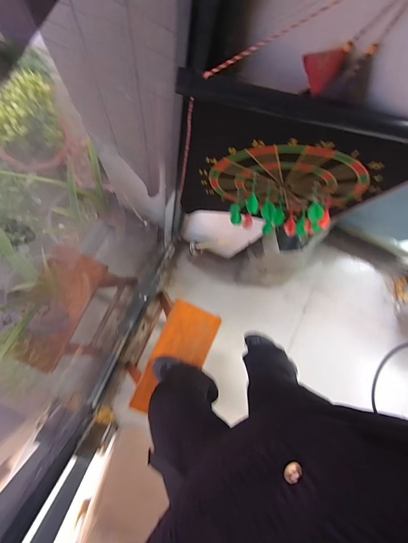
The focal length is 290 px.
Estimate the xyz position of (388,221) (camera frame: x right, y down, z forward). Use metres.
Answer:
(1.000, -0.270, 1.551)

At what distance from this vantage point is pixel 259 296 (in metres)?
1.559

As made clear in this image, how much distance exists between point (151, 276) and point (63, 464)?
83.4 cm

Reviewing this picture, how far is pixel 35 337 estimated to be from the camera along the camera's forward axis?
118.9 cm

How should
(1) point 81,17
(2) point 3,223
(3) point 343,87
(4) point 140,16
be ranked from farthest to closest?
(2) point 3,223
(1) point 81,17
(4) point 140,16
(3) point 343,87

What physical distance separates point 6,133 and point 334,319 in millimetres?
1847

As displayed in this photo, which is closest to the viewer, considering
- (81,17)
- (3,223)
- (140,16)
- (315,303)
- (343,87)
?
(343,87)

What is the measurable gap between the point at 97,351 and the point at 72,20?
1279 millimetres

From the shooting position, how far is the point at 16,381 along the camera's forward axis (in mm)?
1121

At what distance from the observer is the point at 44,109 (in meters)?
1.244

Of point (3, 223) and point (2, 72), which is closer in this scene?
point (3, 223)

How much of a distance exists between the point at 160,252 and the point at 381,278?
1312 mm

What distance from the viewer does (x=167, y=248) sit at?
4.875 feet

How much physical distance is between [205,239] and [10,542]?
107.4 centimetres

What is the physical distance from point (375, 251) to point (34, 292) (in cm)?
181.9

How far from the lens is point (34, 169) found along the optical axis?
1.340m

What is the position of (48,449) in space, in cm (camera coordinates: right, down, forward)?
(-56.8, 65.2, 104.7)

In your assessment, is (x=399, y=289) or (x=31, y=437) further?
(x=399, y=289)

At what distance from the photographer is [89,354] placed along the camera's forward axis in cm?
139.8

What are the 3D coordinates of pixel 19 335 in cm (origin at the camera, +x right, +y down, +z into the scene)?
(-76.2, 26.3, 117.9)

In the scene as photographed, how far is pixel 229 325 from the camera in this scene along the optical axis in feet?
5.242

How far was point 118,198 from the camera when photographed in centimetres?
122.7
